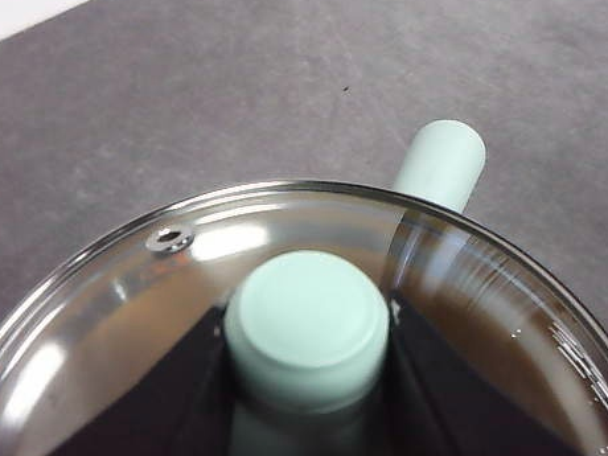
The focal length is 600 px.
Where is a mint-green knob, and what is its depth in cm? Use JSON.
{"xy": [305, 319], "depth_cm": 10.8}
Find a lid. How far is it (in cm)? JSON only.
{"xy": [111, 309], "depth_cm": 16.2}
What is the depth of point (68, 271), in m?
0.16
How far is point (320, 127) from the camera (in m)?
0.45
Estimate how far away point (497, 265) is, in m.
0.18
